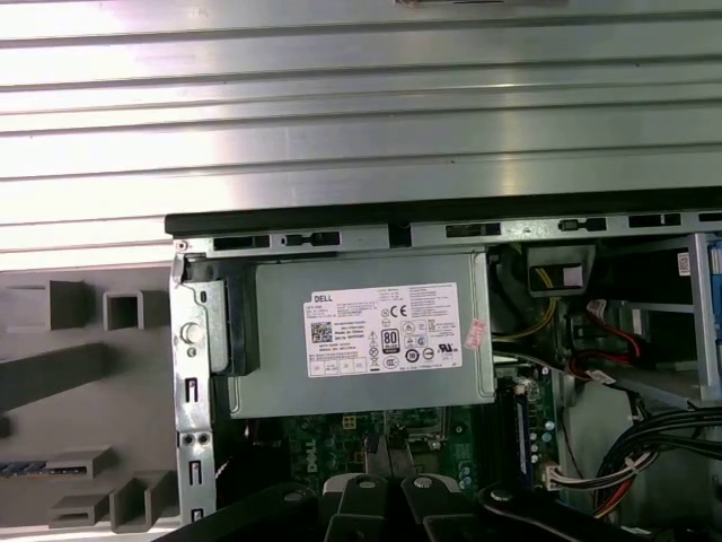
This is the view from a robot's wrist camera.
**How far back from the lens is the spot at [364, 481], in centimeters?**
about 11.3 cm

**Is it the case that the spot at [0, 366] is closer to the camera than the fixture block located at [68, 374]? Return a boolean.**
true

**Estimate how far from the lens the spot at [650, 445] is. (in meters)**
about 0.307 m

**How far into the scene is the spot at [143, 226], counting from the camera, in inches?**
about 15.0 in

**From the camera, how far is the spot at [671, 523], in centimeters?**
about 37.9 cm

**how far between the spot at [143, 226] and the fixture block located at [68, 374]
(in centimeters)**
about 13.1 cm

